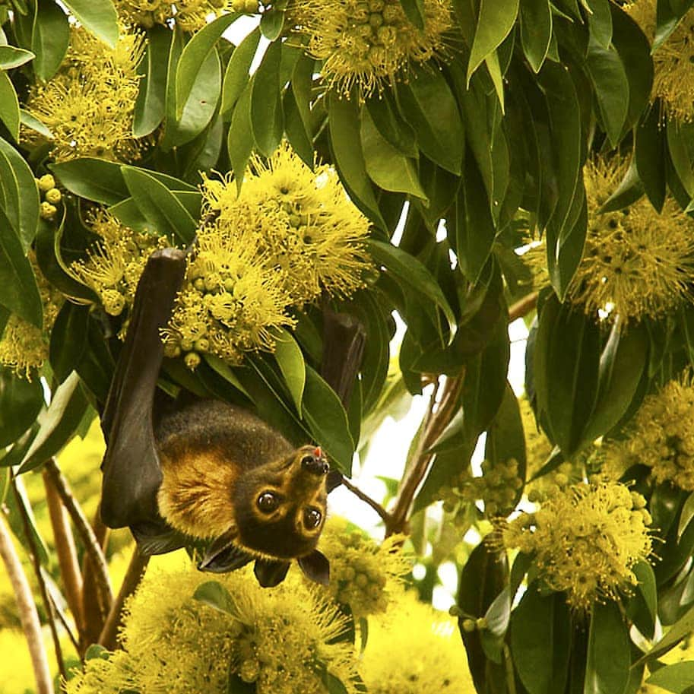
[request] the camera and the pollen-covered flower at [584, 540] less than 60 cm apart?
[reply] no
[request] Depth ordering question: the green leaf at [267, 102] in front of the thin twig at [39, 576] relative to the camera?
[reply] yes
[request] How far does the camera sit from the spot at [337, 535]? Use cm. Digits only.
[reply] 153.2
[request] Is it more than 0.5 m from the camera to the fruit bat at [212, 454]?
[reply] yes
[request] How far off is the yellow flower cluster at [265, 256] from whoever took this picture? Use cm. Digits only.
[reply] 120.1
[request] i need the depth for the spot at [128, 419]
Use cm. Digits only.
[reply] 119.8
